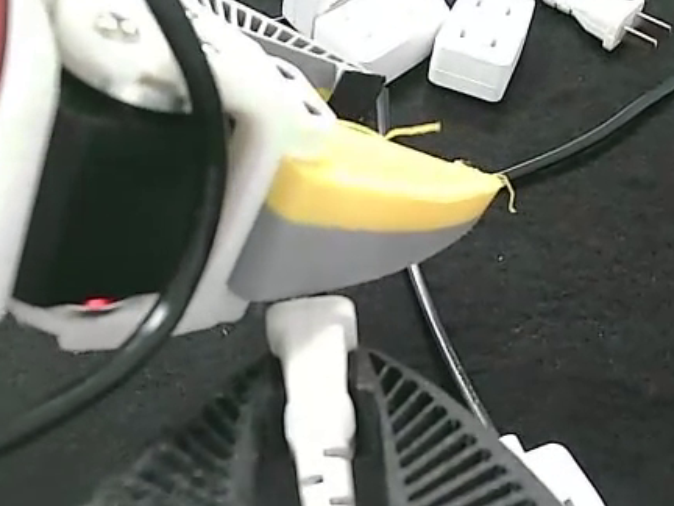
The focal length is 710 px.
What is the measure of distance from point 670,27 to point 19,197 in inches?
11.55

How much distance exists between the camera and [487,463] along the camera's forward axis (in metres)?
0.097

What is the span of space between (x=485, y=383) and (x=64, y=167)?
151 millimetres

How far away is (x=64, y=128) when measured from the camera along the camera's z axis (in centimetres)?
8.3

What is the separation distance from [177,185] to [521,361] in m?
0.145

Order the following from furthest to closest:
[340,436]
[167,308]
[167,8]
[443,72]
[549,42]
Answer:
[549,42] → [443,72] → [340,436] → [167,308] → [167,8]

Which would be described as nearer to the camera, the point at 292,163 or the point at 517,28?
the point at 292,163

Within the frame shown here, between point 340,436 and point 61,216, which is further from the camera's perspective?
point 340,436

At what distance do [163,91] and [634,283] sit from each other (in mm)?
185

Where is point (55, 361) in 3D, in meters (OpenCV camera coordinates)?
(-0.082, 0.032, 0.213)

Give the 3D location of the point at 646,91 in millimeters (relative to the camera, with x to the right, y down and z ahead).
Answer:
(123, -64, 278)

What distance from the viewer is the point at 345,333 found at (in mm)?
128

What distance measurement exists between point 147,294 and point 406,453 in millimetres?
44

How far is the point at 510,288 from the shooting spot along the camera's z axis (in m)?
0.226

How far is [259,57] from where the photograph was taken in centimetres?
10.0

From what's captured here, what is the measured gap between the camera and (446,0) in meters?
0.299

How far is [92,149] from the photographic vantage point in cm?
8.6

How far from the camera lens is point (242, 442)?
0.104 m

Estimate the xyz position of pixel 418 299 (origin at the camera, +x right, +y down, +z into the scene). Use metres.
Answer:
(0.026, 0.015, 0.222)

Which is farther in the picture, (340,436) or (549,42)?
(549,42)

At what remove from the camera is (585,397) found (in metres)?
0.205

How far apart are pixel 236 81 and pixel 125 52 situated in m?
0.014

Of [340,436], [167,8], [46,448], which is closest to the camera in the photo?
[167,8]
